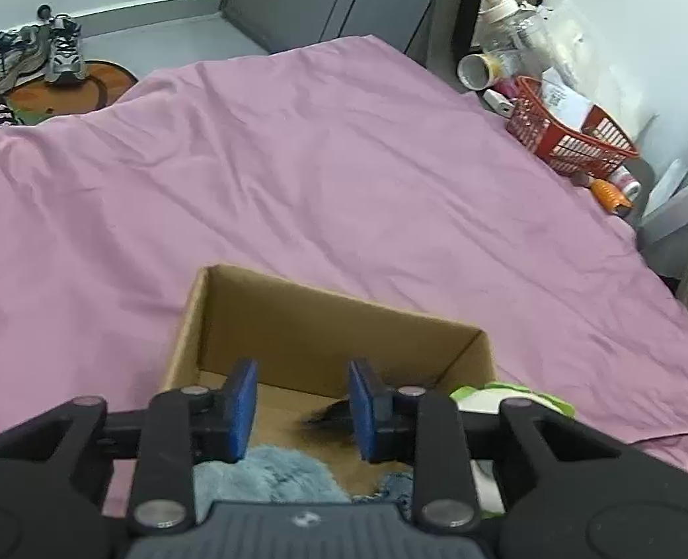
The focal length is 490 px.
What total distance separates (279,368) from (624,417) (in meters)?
0.313

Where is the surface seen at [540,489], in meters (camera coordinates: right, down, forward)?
(0.030, 0.032, 0.065)

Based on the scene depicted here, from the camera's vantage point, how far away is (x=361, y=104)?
0.521 m

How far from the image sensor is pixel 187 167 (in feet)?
1.241

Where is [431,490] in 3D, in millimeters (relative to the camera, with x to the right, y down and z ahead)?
(13, 31, 68)

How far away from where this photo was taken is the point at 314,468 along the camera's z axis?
0.710 ft

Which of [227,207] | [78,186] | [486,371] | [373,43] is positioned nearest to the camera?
[486,371]

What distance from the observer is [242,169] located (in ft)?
1.309

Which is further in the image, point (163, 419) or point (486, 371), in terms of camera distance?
point (486, 371)

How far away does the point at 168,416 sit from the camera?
3.37 inches

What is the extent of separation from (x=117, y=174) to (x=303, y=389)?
217 mm

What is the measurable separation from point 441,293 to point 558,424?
1.039ft

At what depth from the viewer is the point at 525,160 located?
578 millimetres

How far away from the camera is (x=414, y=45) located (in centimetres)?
114.1

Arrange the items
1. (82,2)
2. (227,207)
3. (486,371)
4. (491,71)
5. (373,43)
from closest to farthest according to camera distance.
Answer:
(486,371)
(227,207)
(373,43)
(491,71)
(82,2)

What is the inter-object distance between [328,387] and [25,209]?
24.8cm

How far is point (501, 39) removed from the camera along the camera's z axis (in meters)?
0.721

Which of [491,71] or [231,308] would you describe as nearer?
[231,308]

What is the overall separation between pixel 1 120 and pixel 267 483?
0.862 meters

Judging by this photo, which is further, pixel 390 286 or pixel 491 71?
pixel 491 71

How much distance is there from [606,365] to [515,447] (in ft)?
1.323

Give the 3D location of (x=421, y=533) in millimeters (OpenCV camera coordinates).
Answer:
(11, 33, 58)

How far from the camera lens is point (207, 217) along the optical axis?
14.10 inches
